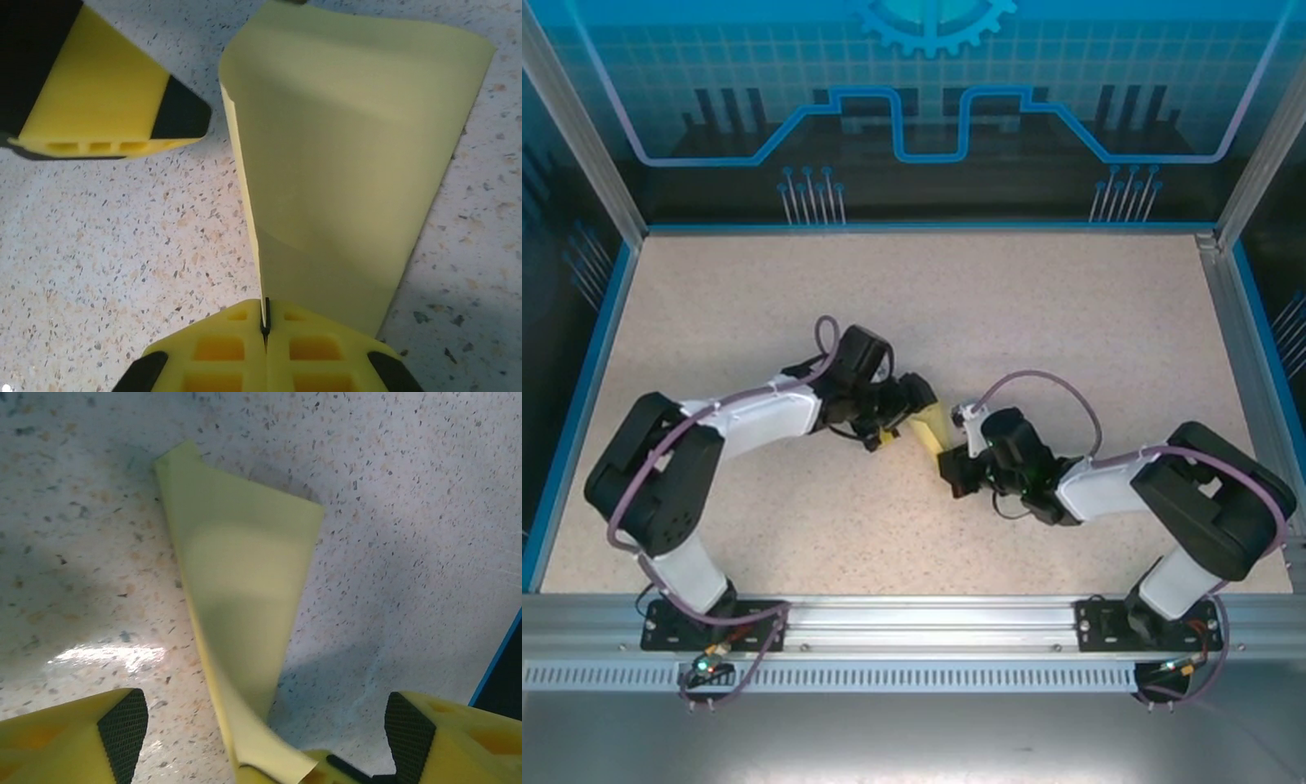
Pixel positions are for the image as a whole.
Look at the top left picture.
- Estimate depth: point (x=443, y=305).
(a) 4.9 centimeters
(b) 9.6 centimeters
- b
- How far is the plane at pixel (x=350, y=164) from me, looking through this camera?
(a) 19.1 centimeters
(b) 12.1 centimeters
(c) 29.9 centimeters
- b
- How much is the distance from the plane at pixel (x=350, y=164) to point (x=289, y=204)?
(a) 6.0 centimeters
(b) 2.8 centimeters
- b
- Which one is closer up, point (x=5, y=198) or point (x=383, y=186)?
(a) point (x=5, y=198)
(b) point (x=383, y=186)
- b
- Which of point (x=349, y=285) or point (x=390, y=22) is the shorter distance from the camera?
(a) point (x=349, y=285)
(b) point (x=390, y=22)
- a
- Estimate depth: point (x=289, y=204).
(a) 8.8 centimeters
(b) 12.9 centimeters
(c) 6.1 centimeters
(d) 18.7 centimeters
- b
